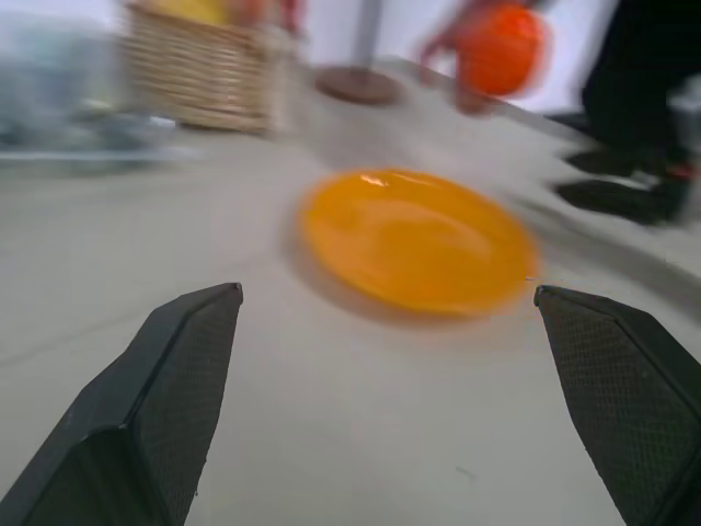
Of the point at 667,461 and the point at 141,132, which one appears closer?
the point at 667,461

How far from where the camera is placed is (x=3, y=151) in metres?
0.31

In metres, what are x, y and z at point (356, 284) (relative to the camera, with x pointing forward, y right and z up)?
(0.299, 0.003, -0.014)

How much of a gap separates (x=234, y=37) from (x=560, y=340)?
428 mm

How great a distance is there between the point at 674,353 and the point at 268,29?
1.472ft

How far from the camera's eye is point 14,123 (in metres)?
0.34

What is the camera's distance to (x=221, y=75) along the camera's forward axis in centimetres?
43.0

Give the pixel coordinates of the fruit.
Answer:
(500, 49)

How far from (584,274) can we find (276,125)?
0.34 m

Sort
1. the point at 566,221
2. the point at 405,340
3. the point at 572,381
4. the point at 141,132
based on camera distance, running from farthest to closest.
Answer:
the point at 566,221
the point at 141,132
the point at 405,340
the point at 572,381

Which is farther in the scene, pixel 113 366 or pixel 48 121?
pixel 48 121

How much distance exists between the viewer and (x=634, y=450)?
0.07 metres

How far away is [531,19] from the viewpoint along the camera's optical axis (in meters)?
0.34

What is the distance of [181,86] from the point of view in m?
0.43

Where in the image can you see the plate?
(416,240)

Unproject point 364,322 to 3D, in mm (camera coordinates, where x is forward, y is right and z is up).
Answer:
(287, 8, -39)

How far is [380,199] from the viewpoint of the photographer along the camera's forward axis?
408 mm

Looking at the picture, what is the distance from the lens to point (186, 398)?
0.07 m

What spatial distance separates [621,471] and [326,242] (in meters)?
0.27
